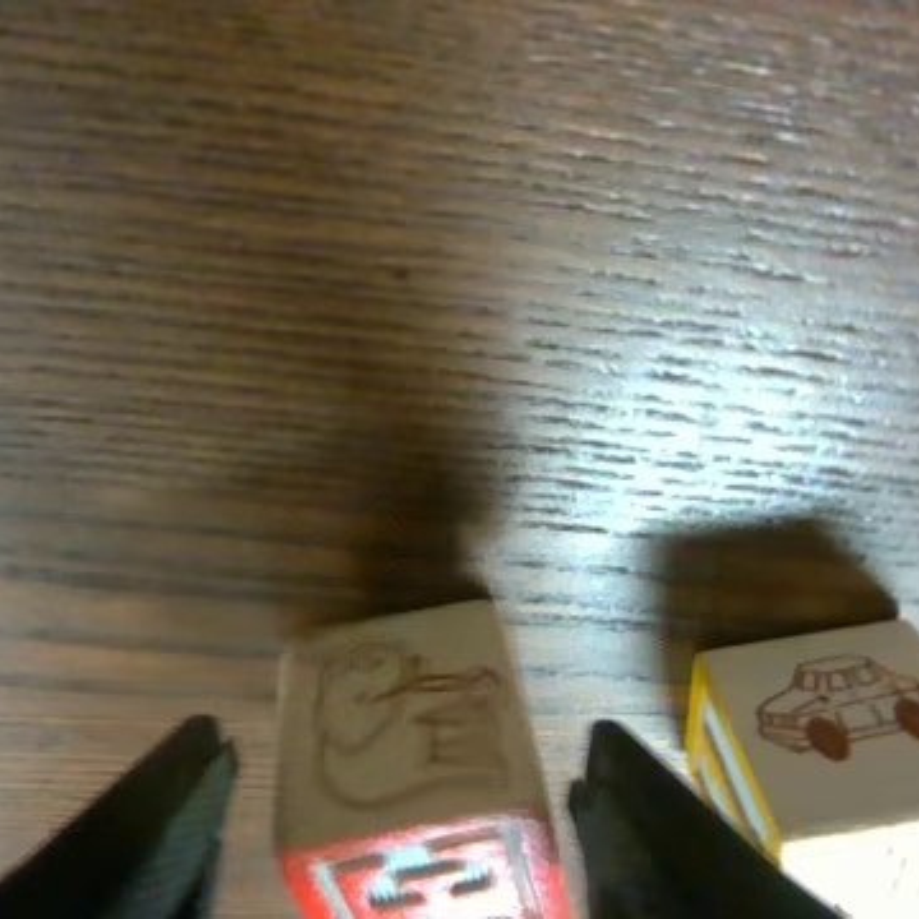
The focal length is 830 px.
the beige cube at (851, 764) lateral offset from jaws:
Right by 6cm.
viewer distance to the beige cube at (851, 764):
10cm.
